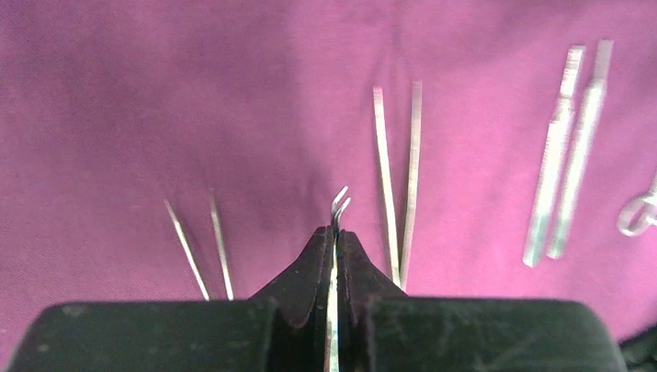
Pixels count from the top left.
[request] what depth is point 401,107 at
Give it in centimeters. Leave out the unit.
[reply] 15.1
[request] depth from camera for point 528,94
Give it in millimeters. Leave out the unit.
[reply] 171
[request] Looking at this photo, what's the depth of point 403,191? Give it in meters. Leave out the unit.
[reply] 0.170
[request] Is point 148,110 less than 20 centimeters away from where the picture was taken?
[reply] yes
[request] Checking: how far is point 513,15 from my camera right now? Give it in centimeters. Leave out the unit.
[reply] 15.0
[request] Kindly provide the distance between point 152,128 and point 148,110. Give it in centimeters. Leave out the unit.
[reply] 0.6
